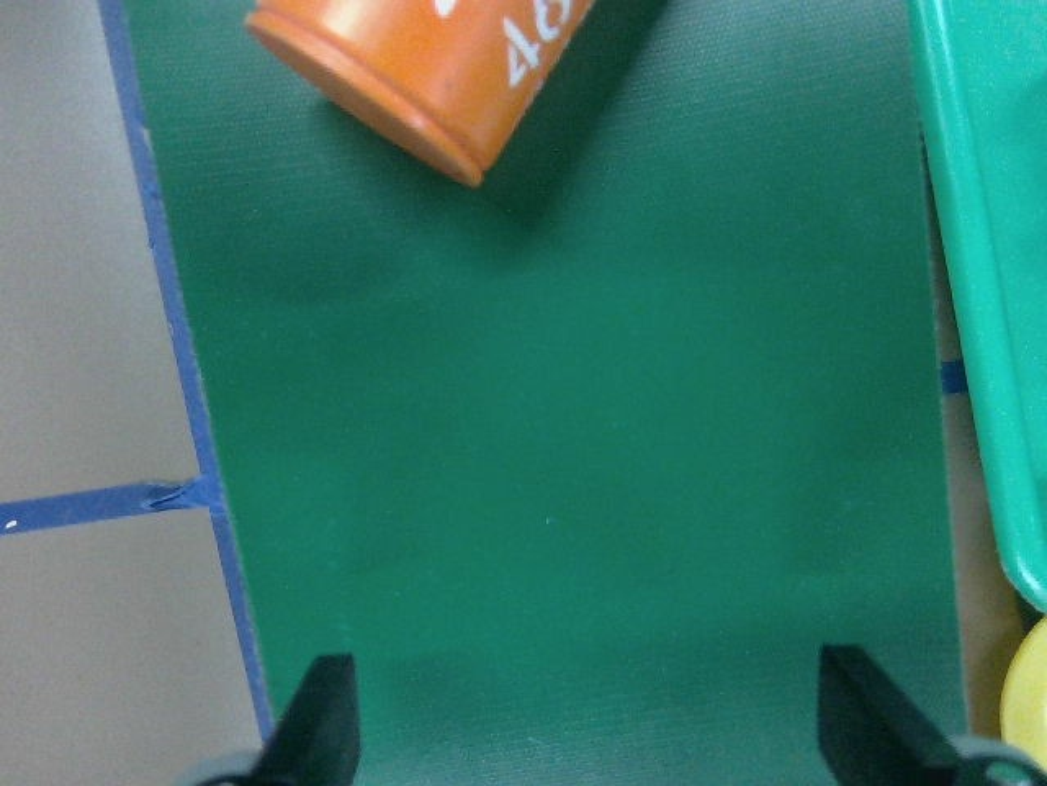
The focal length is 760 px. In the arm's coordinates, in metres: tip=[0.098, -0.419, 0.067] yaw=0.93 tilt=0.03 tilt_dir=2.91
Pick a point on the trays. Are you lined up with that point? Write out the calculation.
Trays: pixel (1006, 295)
Going straight down, the gripper lands at: (582, 667)
Offset right in the image: about 0.121 m
Offset up in the image: about 0.078 m
Image right, in the arm's axes = (cos(yaw), sin(yaw)) = (cos(0.93), sin(0.93)) = (0.598, 0.802)
Image up, in the arm's axes = (-sin(yaw), cos(yaw)) = (-0.802, 0.598)
Move = offset right * image right + offset up * image up = 0.121 * (0.598, 0.802) + 0.078 * (-0.802, 0.598) = (0.010, 0.144) m
Target = tip + move = (0.098, -0.419) + (0.010, 0.144) = (0.108, -0.275) m
Length of the move = sqrt(0.010^2 + 0.144^2) = 0.144 m
Lined up (within 0.02 m)? 0.144 >= 0.02, so no
